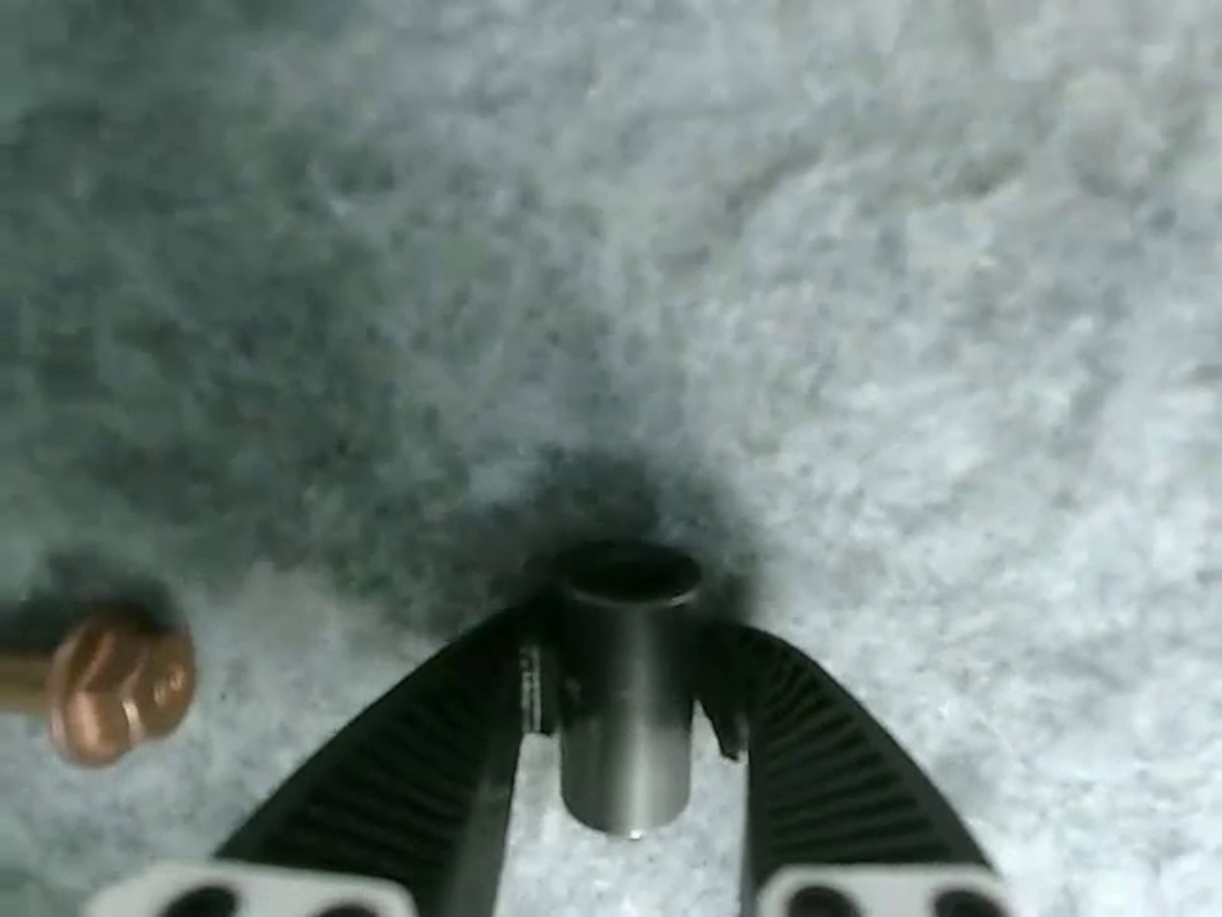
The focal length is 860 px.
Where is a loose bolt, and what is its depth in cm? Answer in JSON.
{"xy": [105, 681], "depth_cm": 10.7}
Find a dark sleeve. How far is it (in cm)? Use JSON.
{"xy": [629, 751], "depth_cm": 10.8}
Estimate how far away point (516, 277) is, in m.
0.094
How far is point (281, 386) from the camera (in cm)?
9.9
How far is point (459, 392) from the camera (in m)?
0.099
